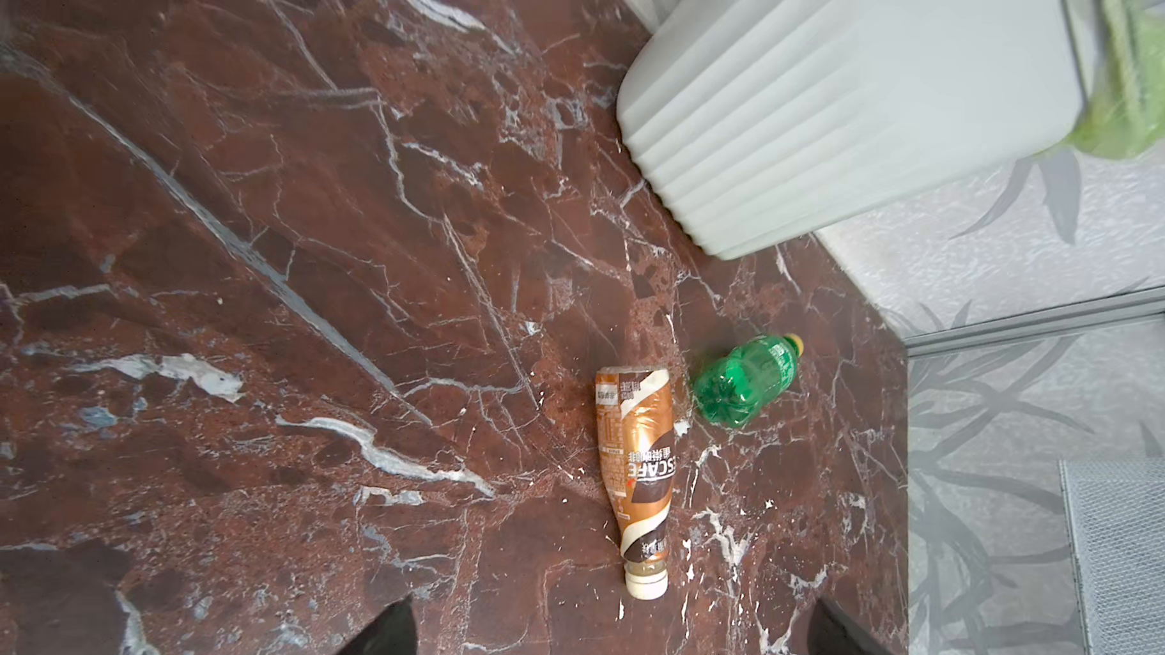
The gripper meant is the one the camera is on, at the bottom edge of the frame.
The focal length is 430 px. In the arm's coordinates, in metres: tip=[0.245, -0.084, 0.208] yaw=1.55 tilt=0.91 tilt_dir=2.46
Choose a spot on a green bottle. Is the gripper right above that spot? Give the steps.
Green bottle: at (748, 379)
Spot straight below the gripper: (387, 539)
Offset right in the image ~ 0.276 m
Offset up in the image ~ 0.115 m
Image right, in the arm's axes = (cos(yaw), sin(yaw)) = (cos(1.55), sin(1.55)) = (0.021, 1.000)
Image up, in the arm's axes = (-sin(yaw), cos(yaw)) = (-1.000, 0.021)
Move = offset right * image right + offset up * image up = 0.276 * (0.021, 1.000) + 0.115 * (-1.000, 0.021) = (-0.109, 0.278) m
Goal = tip + move = (0.245, -0.084) + (-0.109, 0.278) = (0.136, 0.194) m
Length of the move = sqrt((-0.109)**2 + 0.278**2) = 0.299 m
Lined up (within 0.02 m)? 0.299 >= 0.02, so no
